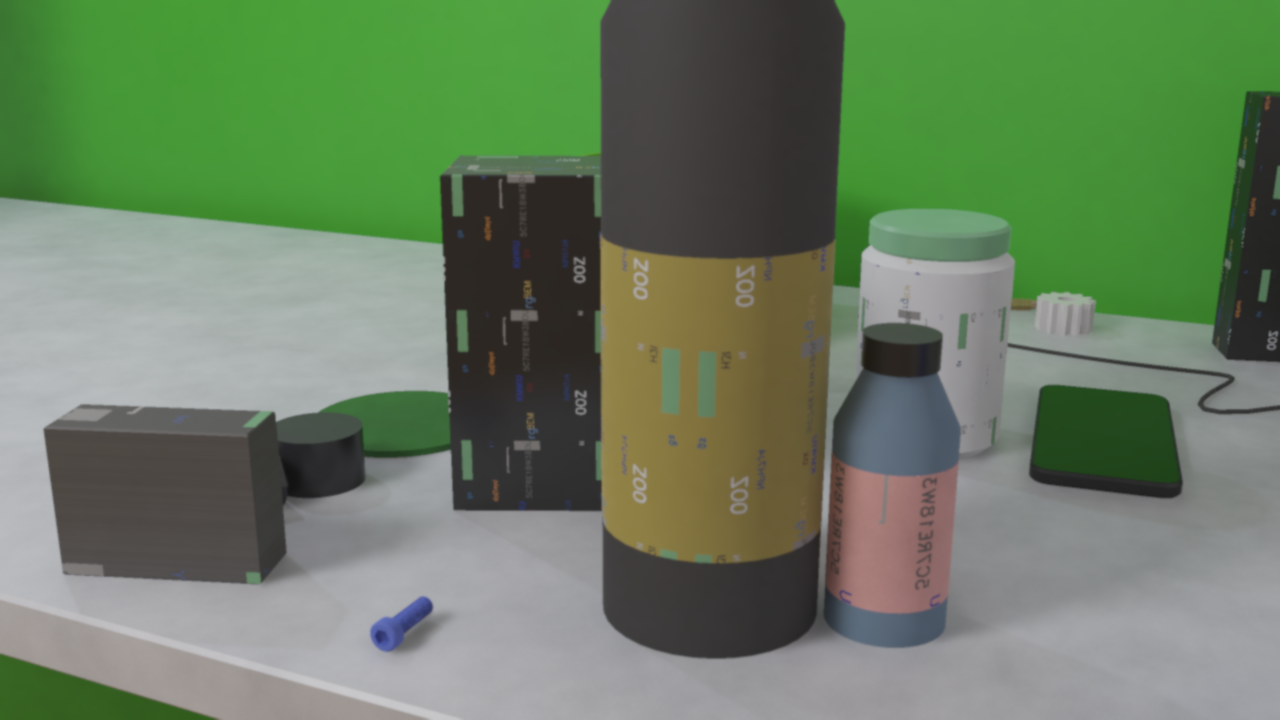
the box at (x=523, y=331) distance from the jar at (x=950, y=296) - 9 inches
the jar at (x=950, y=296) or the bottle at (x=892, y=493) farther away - The jar
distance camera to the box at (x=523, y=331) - 24 inches
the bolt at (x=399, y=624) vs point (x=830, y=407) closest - The bolt at (x=399, y=624)
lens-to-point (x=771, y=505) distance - 19 inches
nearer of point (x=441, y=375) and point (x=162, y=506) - Point (x=162, y=506)
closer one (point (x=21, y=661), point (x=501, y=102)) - Point (x=501, y=102)
